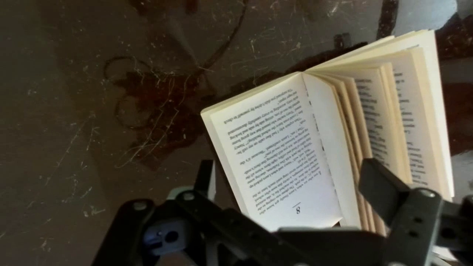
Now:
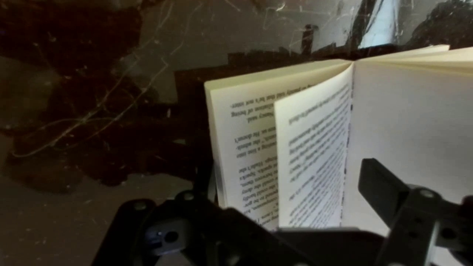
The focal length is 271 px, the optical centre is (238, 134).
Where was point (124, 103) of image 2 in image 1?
[160, 135]
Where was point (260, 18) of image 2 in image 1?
[228, 71]
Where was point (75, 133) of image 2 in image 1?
[139, 153]
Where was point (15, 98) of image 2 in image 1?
[112, 141]
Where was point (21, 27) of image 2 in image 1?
[111, 109]
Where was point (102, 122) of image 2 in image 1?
[151, 146]
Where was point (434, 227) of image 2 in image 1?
on the gripper
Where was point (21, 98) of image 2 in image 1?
[115, 141]
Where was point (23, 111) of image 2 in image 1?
[116, 146]
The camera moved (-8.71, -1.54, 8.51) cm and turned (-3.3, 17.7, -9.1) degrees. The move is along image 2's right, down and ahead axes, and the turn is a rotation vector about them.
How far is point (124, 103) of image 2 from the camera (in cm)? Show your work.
In image 1: (160, 135)
Lens distortion: small
With the camera's turn undone = (160, 135) rotated by (3.3, -17.7, 9.1) degrees = (59, 97)
Disparity in x = 59 − 124 = -65 px
Pixels from centre = 59 − 238 = -179 px
Depth = (focal length × move right − pixels from centre × move ahead) ÷ disparity = (271 × (-8.71) − (-179) × 8.51) ÷ (-65) = (-2360.41 − (-1523.29)) ÷ (-65) = -837.12 ÷ (-65) = 12.9 cm
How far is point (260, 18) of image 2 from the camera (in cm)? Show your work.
In image 1: (228, 71)
Lens distortion: small
With the camera's turn undone = (228, 71) rotated by (3.3, -17.7, 9.1) degrees = (152, 42)
Disparity in x = 152 − 260 = -108 px
Pixels from centre = 152 − 238 = -86 px
Depth = (focal length × move right − pixels from centre × move ahead) ÷ disparity = (271 × (-8.71) − (-86) × 8.51) ÷ (-108) = (-2360.41 − (-731.86)) ÷ (-108) = -1628.55 ÷ (-108) = 15.1 cm
